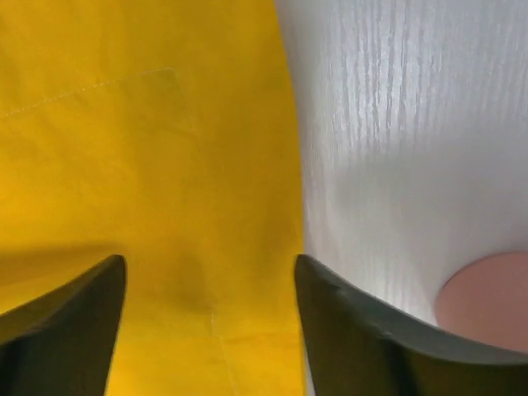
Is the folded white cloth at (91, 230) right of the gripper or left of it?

This photo doesn't show any folded white cloth.

